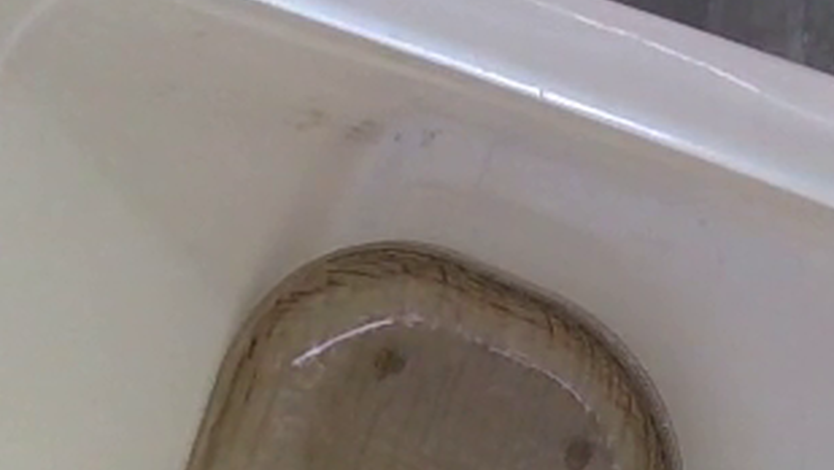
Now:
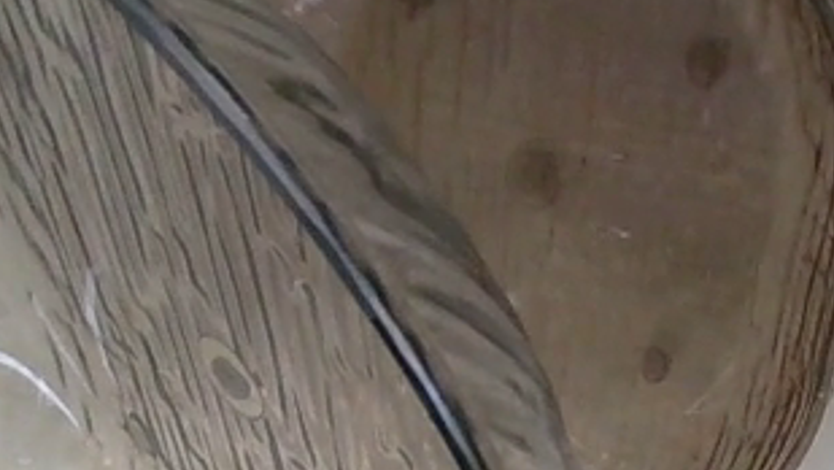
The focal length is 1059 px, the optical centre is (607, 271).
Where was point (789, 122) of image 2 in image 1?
out of view
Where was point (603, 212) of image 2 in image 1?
out of view
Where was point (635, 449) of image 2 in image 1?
out of view
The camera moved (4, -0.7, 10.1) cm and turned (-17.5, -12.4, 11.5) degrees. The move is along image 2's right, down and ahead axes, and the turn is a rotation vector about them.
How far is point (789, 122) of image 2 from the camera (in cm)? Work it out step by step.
Same point in image 1: out of view, so can't triangulate
Depth by eye ~ 19.1 cm
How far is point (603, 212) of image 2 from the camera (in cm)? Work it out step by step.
Same point in image 1: out of view, so can't triangulate
Depth by eye ~ 21.9 cm
